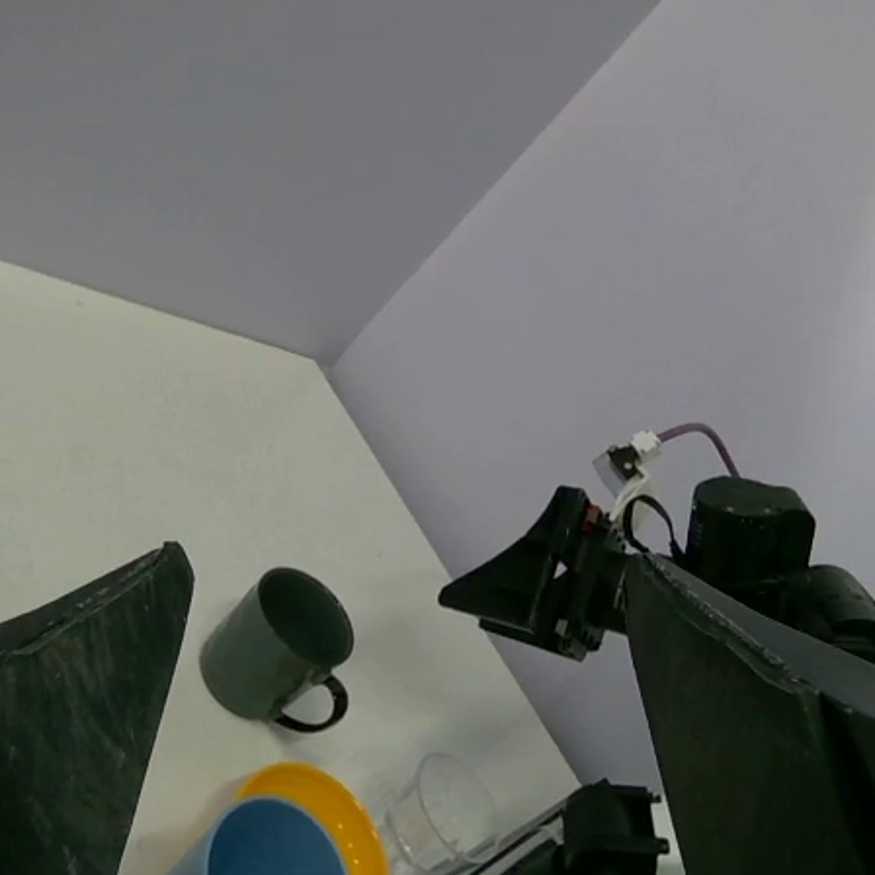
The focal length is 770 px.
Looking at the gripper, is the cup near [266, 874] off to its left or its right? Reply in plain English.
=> Relative to the gripper, the cup near [266, 874] is on the left.
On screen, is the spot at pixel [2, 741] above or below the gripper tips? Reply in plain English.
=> The spot at pixel [2, 741] appears below the gripper tips in the picture.
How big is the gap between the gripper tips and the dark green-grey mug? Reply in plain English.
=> The distance from the fingertips to the dark green-grey mug is 42.4 cm.
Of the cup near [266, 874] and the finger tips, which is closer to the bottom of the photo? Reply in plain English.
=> The cup near [266, 874] is closer to the bottom edge than the finger tips.
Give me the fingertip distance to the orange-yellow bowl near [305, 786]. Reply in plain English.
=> Straight-line range from the fingertips to the orange-yellow bowl: 44.1 cm.
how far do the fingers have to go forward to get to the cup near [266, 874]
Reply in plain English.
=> Along where the gripper points, the separation between its tips and the cup near [266, 874] is 1.0 cm.
